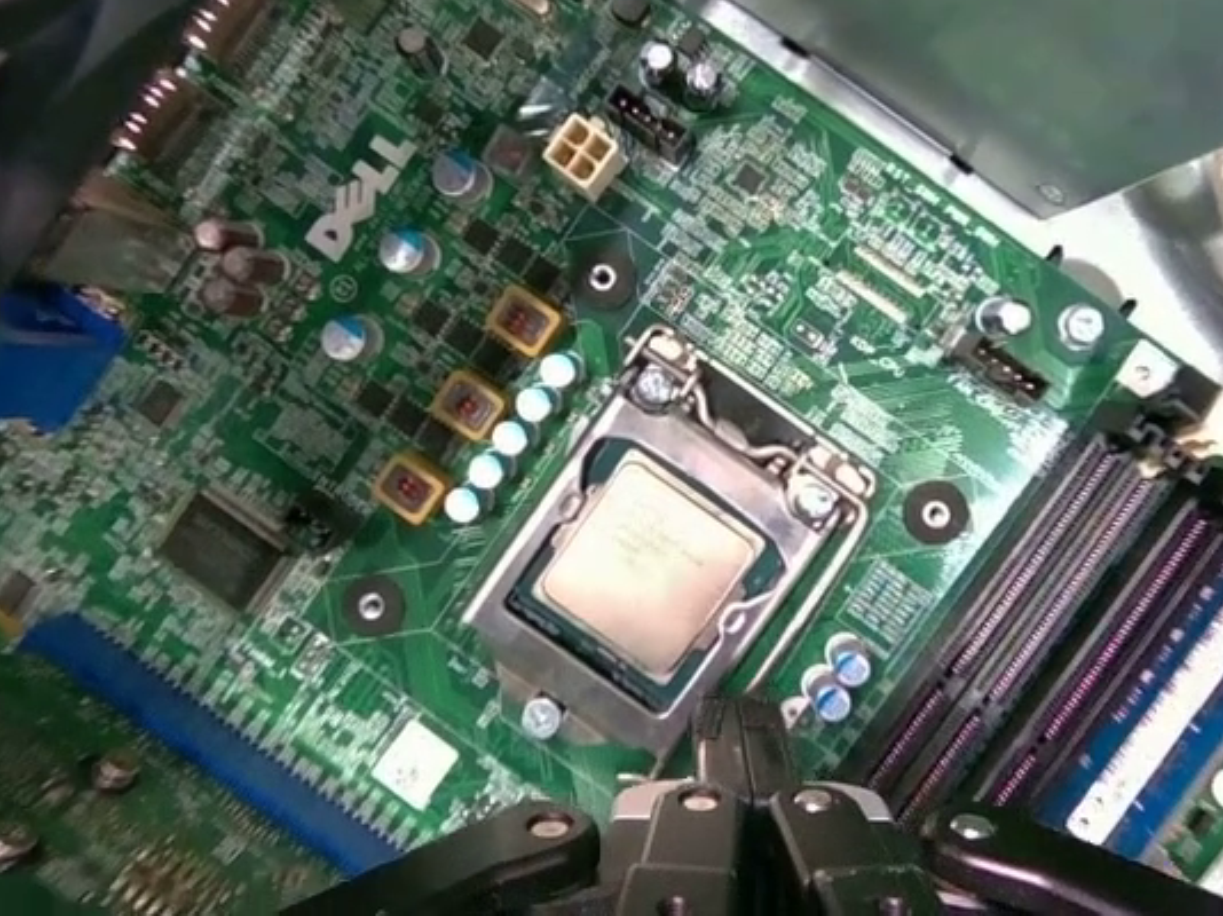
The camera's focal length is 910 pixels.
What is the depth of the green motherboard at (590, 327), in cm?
17.2
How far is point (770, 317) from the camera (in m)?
0.17
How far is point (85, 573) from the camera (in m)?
0.17
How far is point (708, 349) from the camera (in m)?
0.17
